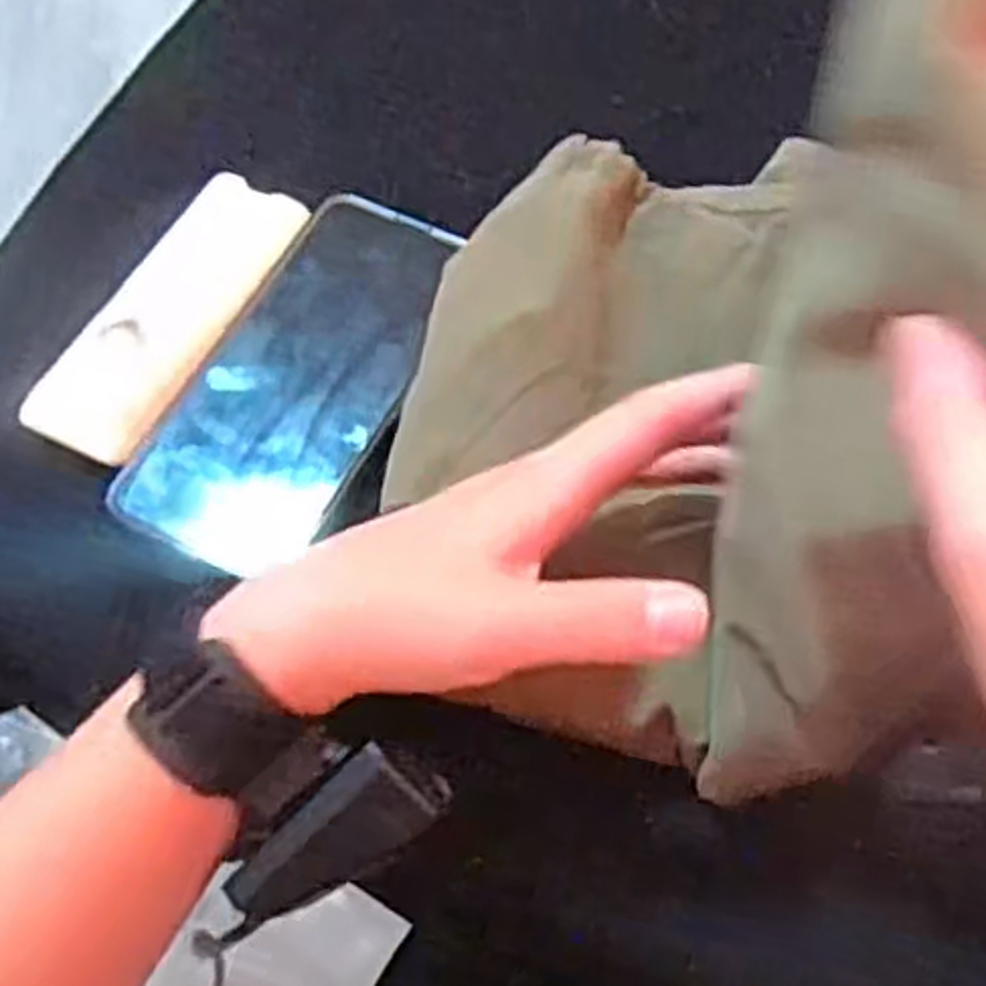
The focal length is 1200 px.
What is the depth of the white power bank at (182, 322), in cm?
46.7
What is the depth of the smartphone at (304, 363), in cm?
46.5
